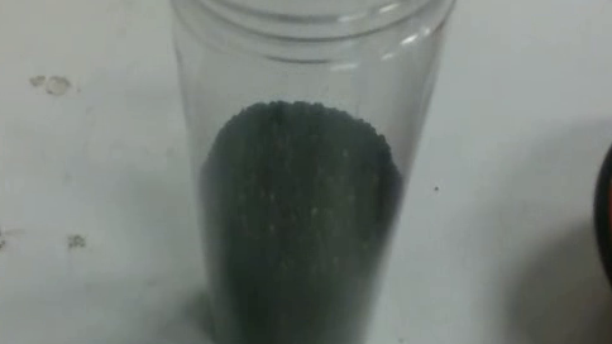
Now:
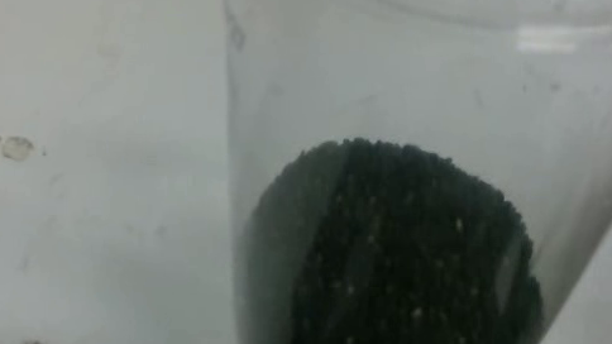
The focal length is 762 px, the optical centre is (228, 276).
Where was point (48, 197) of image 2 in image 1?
[83, 126]
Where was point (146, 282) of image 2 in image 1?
[157, 192]
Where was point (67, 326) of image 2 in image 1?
[99, 225]
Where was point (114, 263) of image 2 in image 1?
[133, 178]
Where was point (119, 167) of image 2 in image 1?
[137, 101]
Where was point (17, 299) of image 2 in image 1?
[61, 204]
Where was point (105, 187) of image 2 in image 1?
[127, 118]
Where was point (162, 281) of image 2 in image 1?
[170, 191]
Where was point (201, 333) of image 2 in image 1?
[198, 230]
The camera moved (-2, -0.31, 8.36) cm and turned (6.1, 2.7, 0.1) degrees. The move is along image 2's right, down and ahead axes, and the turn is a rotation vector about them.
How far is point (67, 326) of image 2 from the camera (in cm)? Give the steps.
Match in image 1: (99, 225)
Lens distortion: small
Corrected for the turn = (99, 225) rotated by (-6.1, -2.7, -0.1) degrees = (62, 306)
Parallax in y = 306 - 326 = -20 px
Pixels from centre = 306 - 276 = 30 px
Depth = (focal length * move down - pixels from centre * move ahead) / parallax = (762 * (-0.31) - 30 * 8.36) / (-20) = (-236.22 - 250.8) / (-20) = -487.02 / (-20) = 24.4 cm
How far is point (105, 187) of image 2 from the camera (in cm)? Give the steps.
Match in image 1: (127, 118)
Lens distortion: small
Corrected for the turn = (127, 118) rotated by (-6.1, -2.7, -0.1) degrees = (92, 200)
Parallax in x = 92 - 105 = -13 px
Pixels from centre = 92 - 228 = -136 px
Depth = (focal length * move right - pixels from centre * move ahead) / parallax = (762 * (-2) - (-136) * 8.36) / (-13) = (-1524 - (-1136.96)) / (-13) = -387.04 / (-13) = 29.8 cm
